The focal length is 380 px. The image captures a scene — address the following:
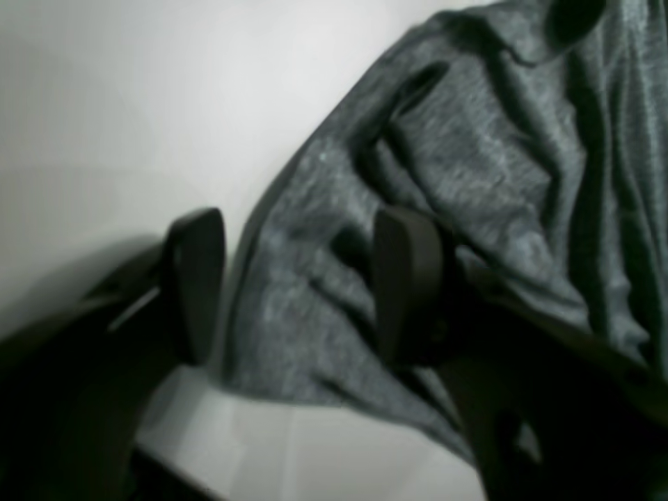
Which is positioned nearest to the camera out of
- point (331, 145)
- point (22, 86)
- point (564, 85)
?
point (22, 86)

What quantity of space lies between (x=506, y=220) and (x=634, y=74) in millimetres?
154

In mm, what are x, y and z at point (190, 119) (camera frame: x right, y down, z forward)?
(-51, -47, 131)

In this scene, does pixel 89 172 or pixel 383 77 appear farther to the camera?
pixel 383 77

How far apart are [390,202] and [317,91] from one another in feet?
0.189

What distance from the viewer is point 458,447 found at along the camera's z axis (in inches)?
8.98

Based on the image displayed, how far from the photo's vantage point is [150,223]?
0.128 metres

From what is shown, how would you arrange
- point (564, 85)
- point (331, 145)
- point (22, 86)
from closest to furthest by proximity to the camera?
point (22, 86) → point (331, 145) → point (564, 85)

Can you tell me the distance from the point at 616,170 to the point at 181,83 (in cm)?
27.9

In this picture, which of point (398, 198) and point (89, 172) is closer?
point (89, 172)

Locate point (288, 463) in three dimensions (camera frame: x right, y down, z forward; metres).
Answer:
(-0.021, 0.098, 0.172)

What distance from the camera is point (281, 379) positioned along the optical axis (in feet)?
0.530

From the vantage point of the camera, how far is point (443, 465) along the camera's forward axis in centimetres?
23.0

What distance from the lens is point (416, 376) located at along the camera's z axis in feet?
0.665

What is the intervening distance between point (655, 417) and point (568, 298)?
0.235 m

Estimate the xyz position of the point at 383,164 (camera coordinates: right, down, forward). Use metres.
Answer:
(0.021, -0.038, 0.169)

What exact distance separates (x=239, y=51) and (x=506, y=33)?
135 mm

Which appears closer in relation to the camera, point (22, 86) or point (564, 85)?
point (22, 86)

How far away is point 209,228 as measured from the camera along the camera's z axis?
0.326 feet

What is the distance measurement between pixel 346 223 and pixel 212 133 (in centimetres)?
6.8

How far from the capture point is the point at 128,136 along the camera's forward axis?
12.1 cm

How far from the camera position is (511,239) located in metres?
0.218

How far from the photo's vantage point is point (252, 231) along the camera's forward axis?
149mm
